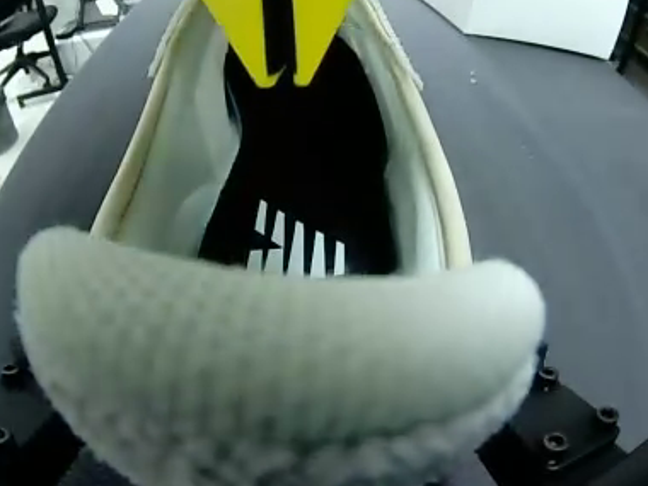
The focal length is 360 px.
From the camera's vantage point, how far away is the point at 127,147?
18.7 centimetres

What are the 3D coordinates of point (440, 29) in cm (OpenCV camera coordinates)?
(14.0, -23.2, 34.0)

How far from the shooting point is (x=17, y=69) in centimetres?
138.4

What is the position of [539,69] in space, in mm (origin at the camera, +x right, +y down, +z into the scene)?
(244, -175, 311)

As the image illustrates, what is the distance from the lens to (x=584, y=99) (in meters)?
0.284

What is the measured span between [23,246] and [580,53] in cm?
64.4

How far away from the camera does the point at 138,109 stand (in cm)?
21.0

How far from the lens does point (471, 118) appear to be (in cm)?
23.2

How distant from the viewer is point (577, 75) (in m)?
0.322

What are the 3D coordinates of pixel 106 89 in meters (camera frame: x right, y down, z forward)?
(-0.168, -0.115, 0.225)

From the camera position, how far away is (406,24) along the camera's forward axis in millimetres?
335

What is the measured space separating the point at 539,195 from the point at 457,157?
58 millimetres

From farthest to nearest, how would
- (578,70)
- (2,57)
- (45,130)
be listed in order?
1. (2,57)
2. (578,70)
3. (45,130)

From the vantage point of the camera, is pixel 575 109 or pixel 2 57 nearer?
pixel 575 109

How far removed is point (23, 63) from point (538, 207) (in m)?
2.459

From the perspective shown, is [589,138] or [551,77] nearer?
[589,138]

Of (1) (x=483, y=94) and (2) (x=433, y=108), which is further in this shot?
(1) (x=483, y=94)

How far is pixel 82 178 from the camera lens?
170 mm

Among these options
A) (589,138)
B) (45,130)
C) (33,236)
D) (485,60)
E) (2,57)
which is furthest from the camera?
(2,57)

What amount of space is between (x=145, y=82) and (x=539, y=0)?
44.3 cm

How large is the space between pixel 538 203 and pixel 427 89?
0.124m

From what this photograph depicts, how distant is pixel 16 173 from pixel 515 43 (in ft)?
1.693

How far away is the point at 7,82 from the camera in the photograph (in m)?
1.348
